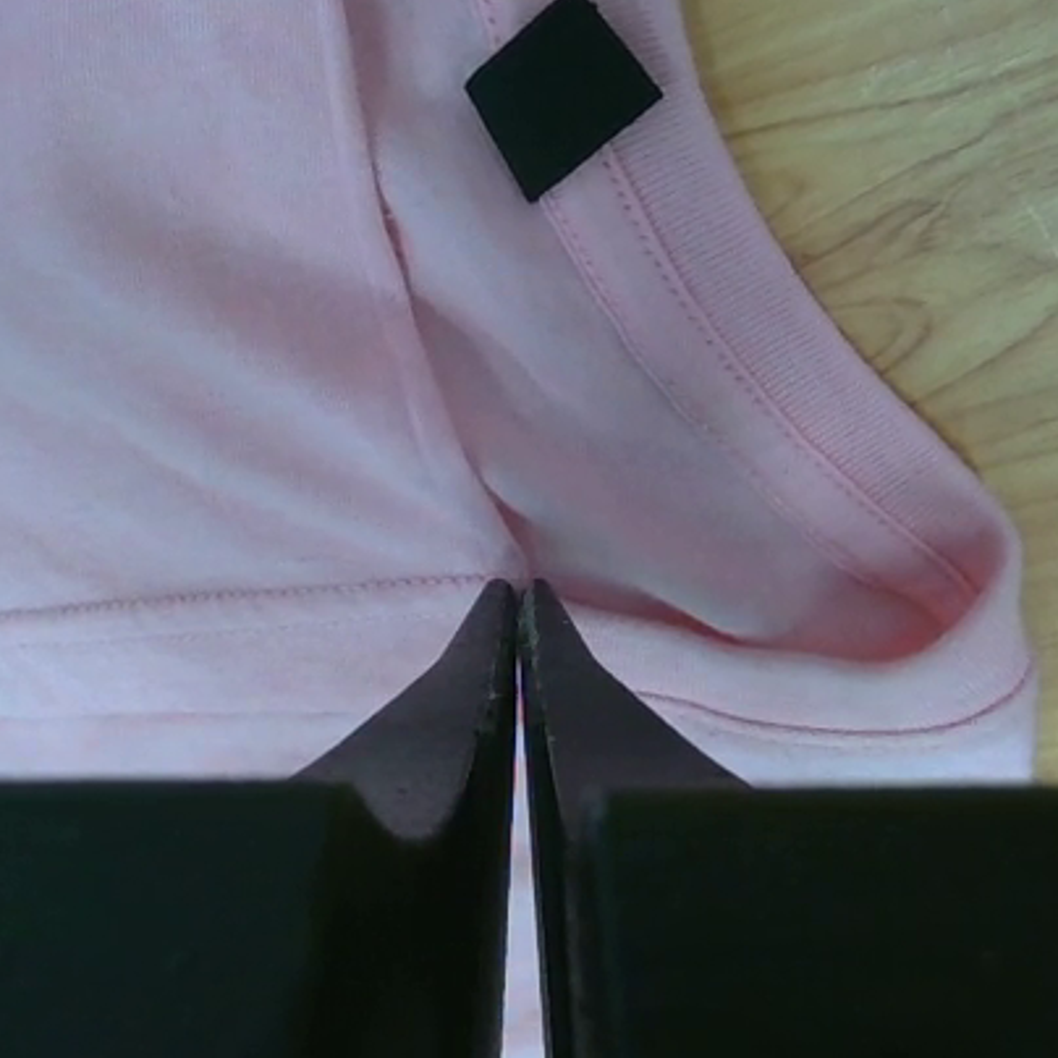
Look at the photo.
Would the centre of the photo get closer to the pink cloth located at (153, 346) if the pink cloth located at (153, 346) were nudged slightly rightward?
yes
If the pink cloth located at (153, 346) were pushed to the right in the image, would it end up nearer the photo's centre?
yes
